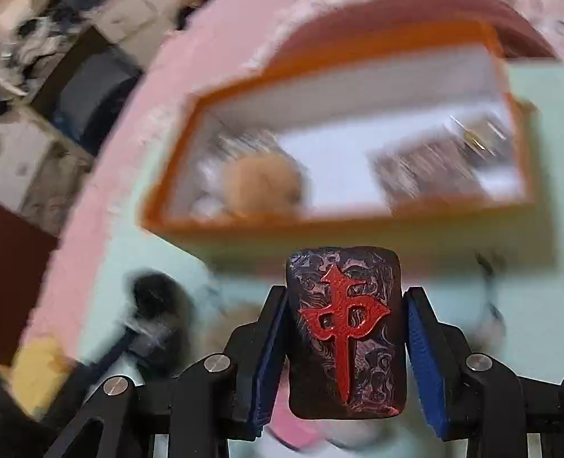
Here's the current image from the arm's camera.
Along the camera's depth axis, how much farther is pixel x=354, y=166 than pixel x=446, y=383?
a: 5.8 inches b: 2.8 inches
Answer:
a
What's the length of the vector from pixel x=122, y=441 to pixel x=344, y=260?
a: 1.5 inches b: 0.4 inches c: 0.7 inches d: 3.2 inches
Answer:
d
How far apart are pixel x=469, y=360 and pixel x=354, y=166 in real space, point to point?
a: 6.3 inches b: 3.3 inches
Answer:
a
